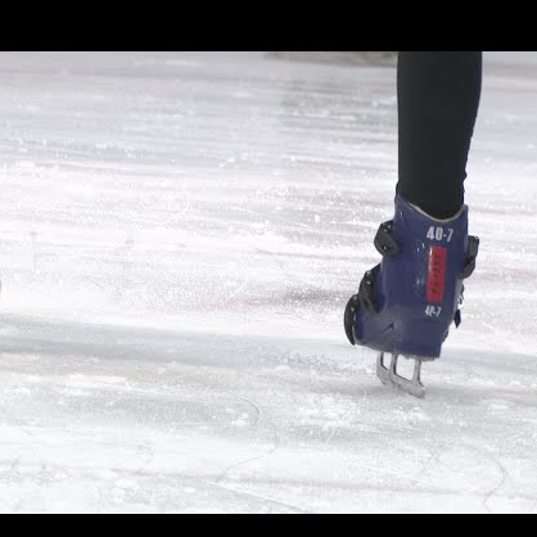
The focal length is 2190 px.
object length the red label on skate at (x=436, y=274) ... 0.07 m.
the red label on skate at (x=436, y=274) - width ... 0.02 m.
